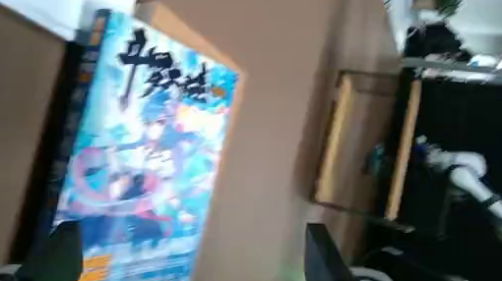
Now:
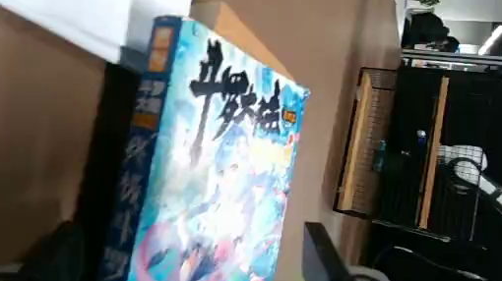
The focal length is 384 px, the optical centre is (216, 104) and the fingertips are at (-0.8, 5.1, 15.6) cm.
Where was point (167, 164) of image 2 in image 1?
[99, 107]
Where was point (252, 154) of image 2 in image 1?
[179, 115]
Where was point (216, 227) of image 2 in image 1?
[144, 163]
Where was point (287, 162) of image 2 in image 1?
[217, 129]
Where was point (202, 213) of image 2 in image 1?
[131, 150]
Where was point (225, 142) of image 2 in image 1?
[152, 102]
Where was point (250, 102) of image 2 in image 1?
[175, 76]
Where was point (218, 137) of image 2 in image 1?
[144, 96]
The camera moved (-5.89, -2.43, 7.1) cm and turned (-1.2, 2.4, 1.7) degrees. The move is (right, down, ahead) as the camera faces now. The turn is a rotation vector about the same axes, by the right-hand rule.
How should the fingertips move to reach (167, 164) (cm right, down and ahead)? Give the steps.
Same point in image 1: (99, 107)
Lens distortion: small
Without the rotation = (99, 107) rotated by (1.2, -2.4, -1.7) degrees = (81, 103)
Shift in x = 81 - 167 = -86 px
Pixels from centre = 81 - 216 = -135 px
Depth = (focal length * move right - pixels from centre * move ahead) / shift = (384 * (-5.89) - (-135) * 7.1) / (-86) = (-2261.76 - (-958.5)) / (-86) = -1303.26 / (-86) = 15.2 cm
Right of the camera = (x - centre x) * depth / focal length = (167 - 216) * 15.2 / 384 = -1.9 cm
Down from the camera = (y - centre y) * depth / focal length = (164 - 104) * 15.2 / 384 = 2.4 cm
From the fingertips = (right, down, depth) - fingertips = (-1.9, 2.4, 15.2) - (-0.8, 5.1, 15.6) = (-1.1, -2.7, -0.4) cm
Between the fingers? no
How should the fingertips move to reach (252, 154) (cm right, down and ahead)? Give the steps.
Same point in image 1: (179, 115)
Lens distortion: small
Without the rotation = (179, 115) rotated by (1.2, -2.4, -1.7) degrees = (163, 108)
Shift in x = 163 - 252 = -89 px
Pixels from centre = 163 - 216 = -53 px
Depth = (focal length * move right - pixels from centre * move ahead) / shift = (384 * (-5.89) - (-53) * 7.1) / (-89) = (-2261.76 - (-376.3)) / (-89) = -1885.46 / (-89) = 21.2 cm
Right of the camera = (x - centre x) * depth / focal length = (252 - 216) * 21.2 / 384 = 2.0 cm
Down from the camera = (y - centre y) * depth / focal length = (154 - 104) * 21.2 / 384 = 2.8 cm
From the fingertips = (right, down, depth) - fingertips = (2.0, 2.8, 21.2) - (-0.8, 5.1, 15.6) = (2.8, -2.3, 5.6) cm
Between the fingers? no
